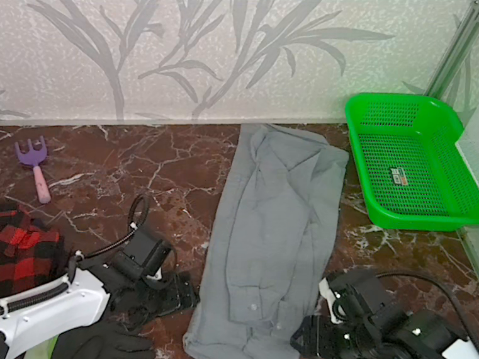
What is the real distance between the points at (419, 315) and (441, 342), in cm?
4.5
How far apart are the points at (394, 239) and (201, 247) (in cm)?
43.0
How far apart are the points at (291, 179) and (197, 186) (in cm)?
22.6
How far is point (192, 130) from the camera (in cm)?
124.0
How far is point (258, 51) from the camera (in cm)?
112.5
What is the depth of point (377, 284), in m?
0.645
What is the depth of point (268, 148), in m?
1.167
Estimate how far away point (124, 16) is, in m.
1.046
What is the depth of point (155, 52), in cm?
112.3
